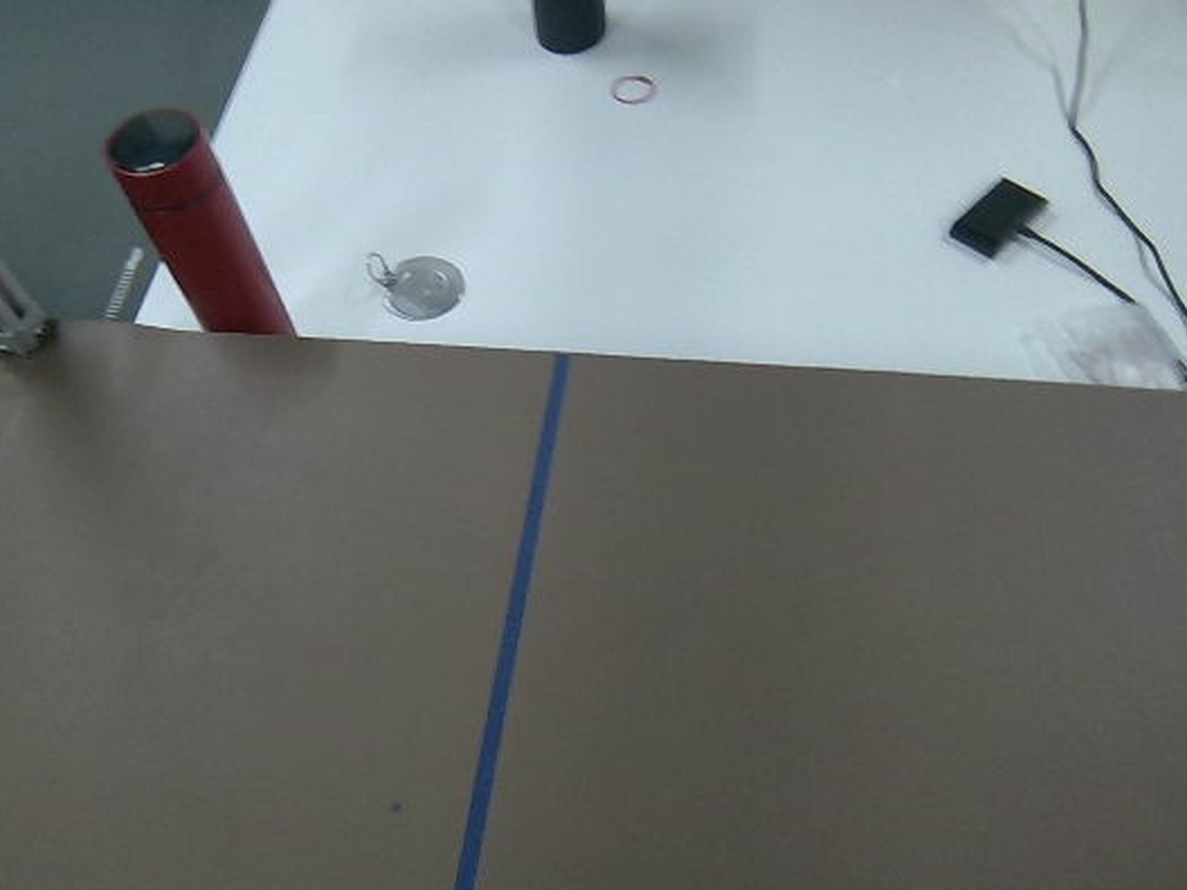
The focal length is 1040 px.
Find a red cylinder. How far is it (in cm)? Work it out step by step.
Location: (198, 225)
Endpoints: (157, 249), (241, 212)
Size in the image = sqrt((241 - 157)^2 + (249 - 212)^2) = 92 px
Physical size ≈ 5.9 cm
Depth = focal length * physical size / size in the image = 1040 * 5.9 / 92 = 66.7 cm
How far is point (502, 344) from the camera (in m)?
0.821
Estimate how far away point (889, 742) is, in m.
0.533
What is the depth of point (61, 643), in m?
0.619
